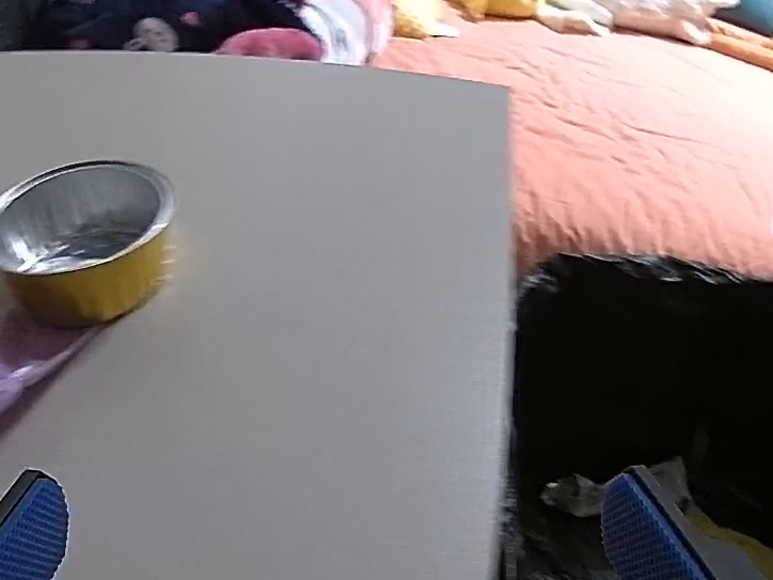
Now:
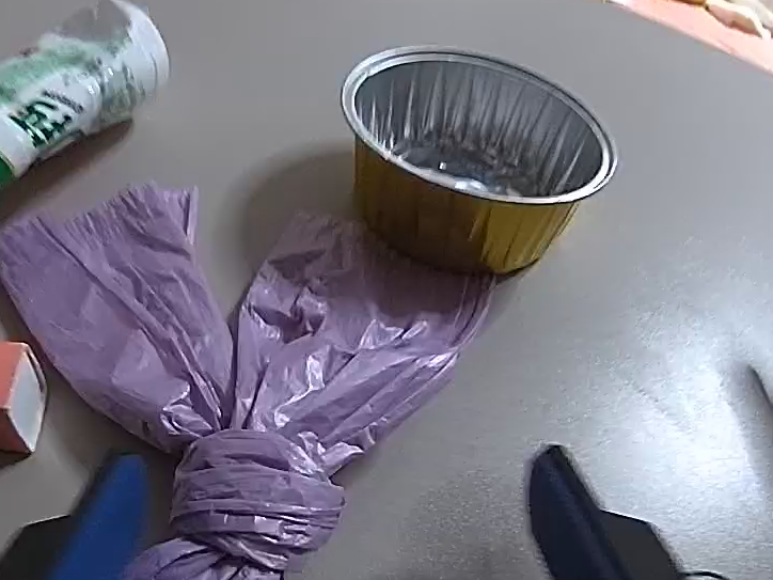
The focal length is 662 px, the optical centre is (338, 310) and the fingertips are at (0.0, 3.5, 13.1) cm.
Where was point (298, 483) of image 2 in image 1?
out of view
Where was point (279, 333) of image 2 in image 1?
out of view
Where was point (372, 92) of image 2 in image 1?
[11, 218]
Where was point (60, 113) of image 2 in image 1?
out of view
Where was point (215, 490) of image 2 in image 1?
out of view
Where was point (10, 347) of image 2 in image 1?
out of view
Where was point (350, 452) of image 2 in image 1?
out of view
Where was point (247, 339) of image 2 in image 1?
out of view
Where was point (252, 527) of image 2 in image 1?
out of view
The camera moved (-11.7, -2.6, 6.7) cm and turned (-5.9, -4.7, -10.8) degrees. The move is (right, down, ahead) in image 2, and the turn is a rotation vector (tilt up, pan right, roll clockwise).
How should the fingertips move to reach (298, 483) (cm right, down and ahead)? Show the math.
Match in image 1: out of view, so can't triangulate
Depth by eye ~ 12.0 cm
Right of the camera = (x - centre x) * depth / focal length = (298 - 338) * 12.0 / 662 = -0.7 cm
Down from the camera = (y - centre y) * depth / focal length = (483 - 310) * 12.0 / 662 = 3.1 cm
From the fingertips = (right, down, depth) - fingertips = (-0.7, 3.1, 12.0) - (0.0, 3.5, 13.1) = (-0.7, -0.4, -1.1) cm
Is that point where the fingertips would close? yes
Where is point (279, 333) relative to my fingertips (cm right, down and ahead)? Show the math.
Match in image 1: out of view, so can't triangulate
Depth by eye ~ 16.0 cm
Right of the camera = (x - centre x) * depth / focal length = (279 - 338) * 16.0 / 662 = -1.4 cm
Down from the camera = (y - centre y) * depth / focal length = (333 - 310) * 16.0 / 662 = 0.6 cm
From the fingertips = (right, down, depth) - fingertips = (-1.4, 0.6, 16.0) - (0.0, 3.5, 13.1) = (-1.4, -2.9, 2.9) cm
Is that point where the fingertips would close? no
